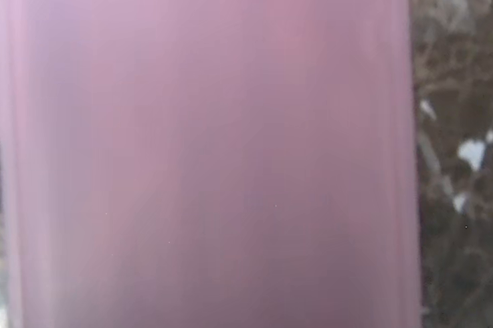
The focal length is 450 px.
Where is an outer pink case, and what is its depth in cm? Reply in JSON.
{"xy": [196, 18], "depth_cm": 9.5}
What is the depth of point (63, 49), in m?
0.10
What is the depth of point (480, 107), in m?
0.10
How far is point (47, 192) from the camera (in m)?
0.10
